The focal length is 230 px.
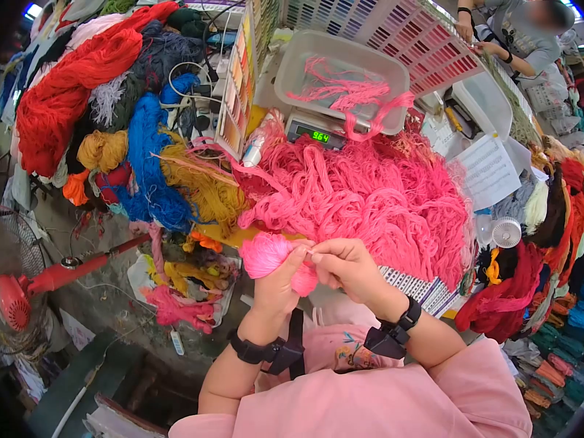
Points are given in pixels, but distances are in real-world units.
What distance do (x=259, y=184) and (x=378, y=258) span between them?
1.166ft

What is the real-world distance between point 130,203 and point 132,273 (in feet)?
2.706

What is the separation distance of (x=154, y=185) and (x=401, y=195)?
1.856 ft

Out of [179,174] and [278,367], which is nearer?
[278,367]

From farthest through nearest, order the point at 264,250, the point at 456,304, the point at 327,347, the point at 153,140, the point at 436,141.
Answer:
the point at 456,304 > the point at 436,141 > the point at 153,140 > the point at 327,347 > the point at 264,250

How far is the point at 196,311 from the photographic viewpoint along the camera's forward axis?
1.099 meters

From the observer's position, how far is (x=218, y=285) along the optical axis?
1.082 meters

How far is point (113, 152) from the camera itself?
14.65 inches

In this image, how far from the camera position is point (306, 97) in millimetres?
448

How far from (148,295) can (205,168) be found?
1.077m

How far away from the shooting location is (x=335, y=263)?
0.254 m

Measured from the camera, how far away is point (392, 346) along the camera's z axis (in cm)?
23.4

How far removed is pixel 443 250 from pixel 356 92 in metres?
0.508

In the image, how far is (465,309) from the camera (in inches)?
26.17

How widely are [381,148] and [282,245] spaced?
0.382 m

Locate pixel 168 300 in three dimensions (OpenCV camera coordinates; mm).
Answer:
(-687, 447, 1044)

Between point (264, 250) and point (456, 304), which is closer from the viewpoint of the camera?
point (264, 250)

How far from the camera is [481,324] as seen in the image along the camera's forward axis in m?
0.609

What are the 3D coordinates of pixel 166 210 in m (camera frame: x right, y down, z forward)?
(-0.295, -0.021, 0.469)

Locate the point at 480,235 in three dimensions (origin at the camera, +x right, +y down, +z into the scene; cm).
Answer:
(70.1, 6.1, 61.7)

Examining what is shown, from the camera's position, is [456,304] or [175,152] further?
[456,304]

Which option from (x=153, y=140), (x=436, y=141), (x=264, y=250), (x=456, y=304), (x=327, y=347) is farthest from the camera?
(x=456, y=304)

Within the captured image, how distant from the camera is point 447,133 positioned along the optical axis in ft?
1.850
